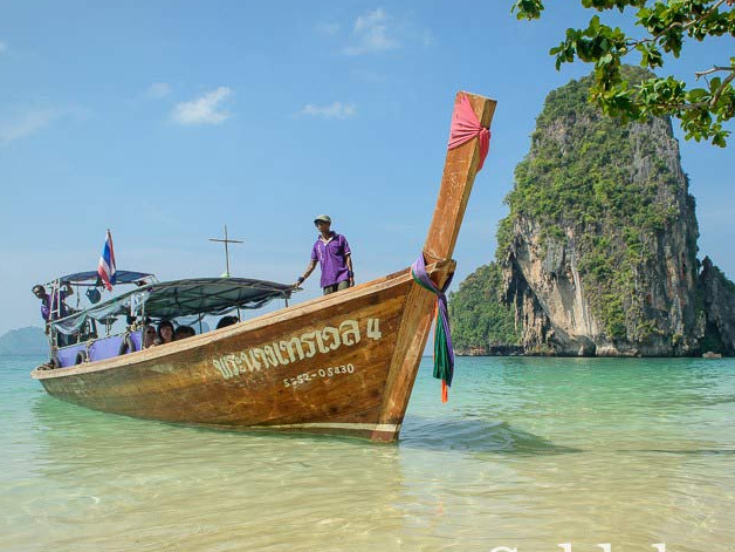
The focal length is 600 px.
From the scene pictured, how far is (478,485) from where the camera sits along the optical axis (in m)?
3.83

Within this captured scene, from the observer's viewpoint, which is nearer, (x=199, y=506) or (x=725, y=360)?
(x=199, y=506)

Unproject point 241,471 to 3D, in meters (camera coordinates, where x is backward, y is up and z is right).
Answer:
(-4.47, -1.44, -0.92)

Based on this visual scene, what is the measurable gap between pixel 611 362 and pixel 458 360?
18350mm

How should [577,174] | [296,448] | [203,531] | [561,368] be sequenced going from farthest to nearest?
[577,174] > [561,368] > [296,448] > [203,531]

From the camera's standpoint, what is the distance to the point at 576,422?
7.21 metres

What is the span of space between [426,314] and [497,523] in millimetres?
2443

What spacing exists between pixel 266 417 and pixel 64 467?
1.83 meters

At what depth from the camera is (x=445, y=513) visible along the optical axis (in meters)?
3.17

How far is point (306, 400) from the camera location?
5791 mm

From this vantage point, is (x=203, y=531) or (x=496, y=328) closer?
(x=203, y=531)

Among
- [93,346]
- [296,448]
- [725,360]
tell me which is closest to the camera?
[296,448]

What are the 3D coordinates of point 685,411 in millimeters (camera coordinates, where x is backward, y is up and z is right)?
(-8328, -1930, 4514)

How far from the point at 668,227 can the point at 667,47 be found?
171 ft

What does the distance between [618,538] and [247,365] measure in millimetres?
3942

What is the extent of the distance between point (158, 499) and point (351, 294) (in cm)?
225

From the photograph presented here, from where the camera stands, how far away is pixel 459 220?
5083 mm

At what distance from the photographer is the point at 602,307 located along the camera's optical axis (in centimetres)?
4969

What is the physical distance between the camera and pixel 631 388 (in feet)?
44.3

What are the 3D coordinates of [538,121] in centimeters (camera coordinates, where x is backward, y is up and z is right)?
(-6196, 1602, 1783)

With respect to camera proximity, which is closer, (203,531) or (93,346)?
(203,531)

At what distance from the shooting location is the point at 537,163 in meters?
58.3

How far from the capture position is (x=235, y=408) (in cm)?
622
